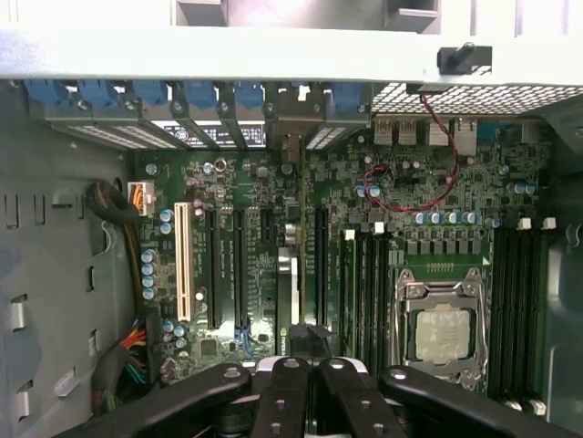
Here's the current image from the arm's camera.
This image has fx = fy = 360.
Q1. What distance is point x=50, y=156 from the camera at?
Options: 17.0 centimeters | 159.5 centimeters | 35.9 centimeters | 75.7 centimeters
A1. 17.0 centimeters

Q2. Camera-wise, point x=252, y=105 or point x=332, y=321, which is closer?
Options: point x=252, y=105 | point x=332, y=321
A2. point x=252, y=105

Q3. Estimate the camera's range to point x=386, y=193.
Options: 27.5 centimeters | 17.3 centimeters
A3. 27.5 centimeters

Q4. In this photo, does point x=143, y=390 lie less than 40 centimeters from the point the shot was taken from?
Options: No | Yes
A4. Yes

